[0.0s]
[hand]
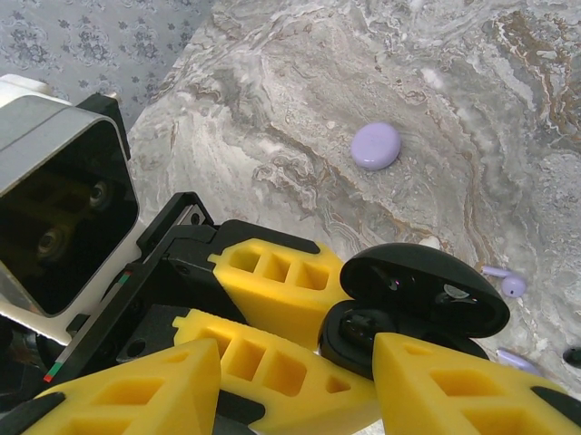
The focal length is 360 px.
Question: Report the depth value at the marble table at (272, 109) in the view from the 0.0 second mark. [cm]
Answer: 45.8

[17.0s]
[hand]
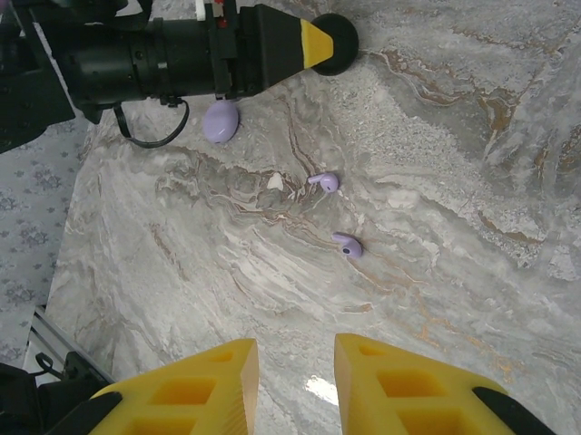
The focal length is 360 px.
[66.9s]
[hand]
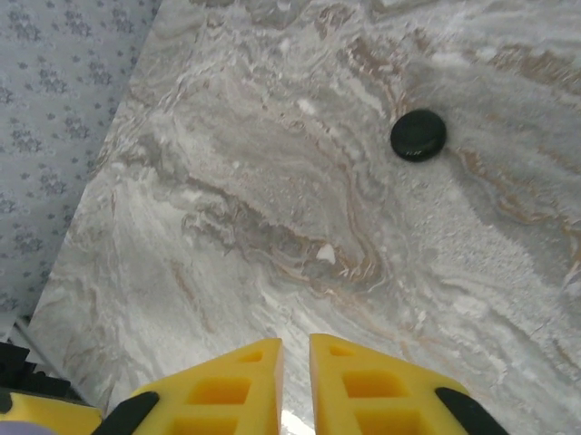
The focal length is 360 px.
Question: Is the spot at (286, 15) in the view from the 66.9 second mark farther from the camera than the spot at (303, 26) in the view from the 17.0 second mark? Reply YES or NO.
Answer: YES

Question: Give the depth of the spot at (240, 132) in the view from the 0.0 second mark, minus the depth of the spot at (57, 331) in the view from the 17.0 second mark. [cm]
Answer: -15.3

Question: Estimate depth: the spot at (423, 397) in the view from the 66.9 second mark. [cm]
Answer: 6.0

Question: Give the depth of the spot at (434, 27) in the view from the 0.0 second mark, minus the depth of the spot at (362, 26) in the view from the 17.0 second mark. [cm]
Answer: 6.1

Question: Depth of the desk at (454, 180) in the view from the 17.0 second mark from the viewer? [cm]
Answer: 25.0

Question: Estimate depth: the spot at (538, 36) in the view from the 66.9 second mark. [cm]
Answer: 29.8

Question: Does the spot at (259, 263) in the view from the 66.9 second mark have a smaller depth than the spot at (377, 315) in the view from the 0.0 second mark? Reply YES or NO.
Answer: NO

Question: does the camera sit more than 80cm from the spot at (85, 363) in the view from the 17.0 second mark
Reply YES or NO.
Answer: NO

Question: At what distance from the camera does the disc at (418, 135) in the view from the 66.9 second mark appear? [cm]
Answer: 31.2

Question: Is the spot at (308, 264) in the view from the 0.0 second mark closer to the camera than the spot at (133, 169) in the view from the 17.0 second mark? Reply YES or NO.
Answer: YES

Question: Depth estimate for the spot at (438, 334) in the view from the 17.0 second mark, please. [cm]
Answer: 24.0

